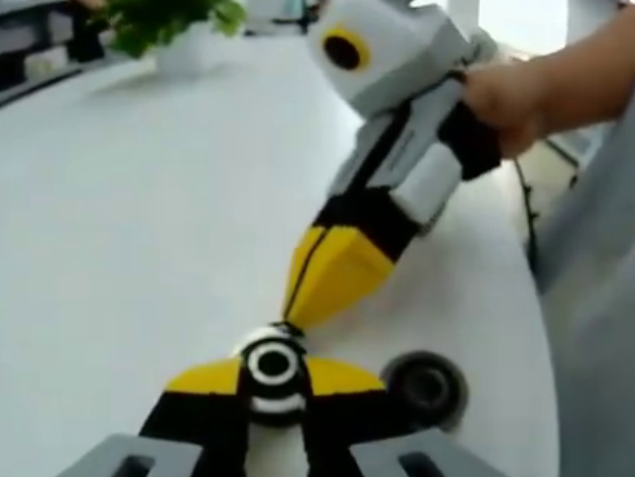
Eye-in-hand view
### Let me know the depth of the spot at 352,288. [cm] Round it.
roughly 13 centimetres

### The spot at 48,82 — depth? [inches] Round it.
roughly 61 inches

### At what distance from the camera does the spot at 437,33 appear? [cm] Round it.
roughly 13 centimetres

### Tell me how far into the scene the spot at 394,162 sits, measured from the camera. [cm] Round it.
roughly 14 centimetres

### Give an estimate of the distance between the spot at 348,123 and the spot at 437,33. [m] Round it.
roughly 0.28 metres

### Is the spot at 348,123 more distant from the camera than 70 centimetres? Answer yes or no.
no

